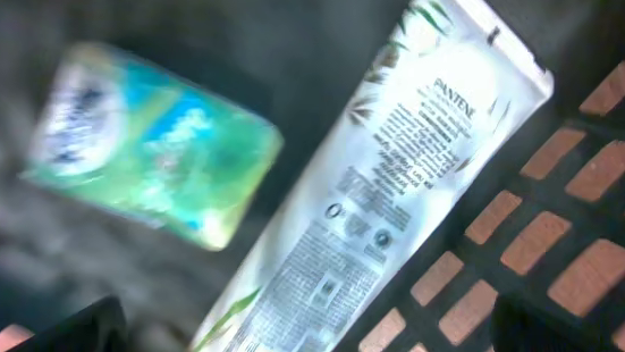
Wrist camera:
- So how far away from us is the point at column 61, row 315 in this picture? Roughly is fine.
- It's about 16 centimeters away.
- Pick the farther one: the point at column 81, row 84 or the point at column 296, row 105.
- I'd go with the point at column 296, row 105.
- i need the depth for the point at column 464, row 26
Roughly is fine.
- The depth is 16 centimeters.
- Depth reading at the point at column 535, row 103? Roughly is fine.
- About 17 centimeters.
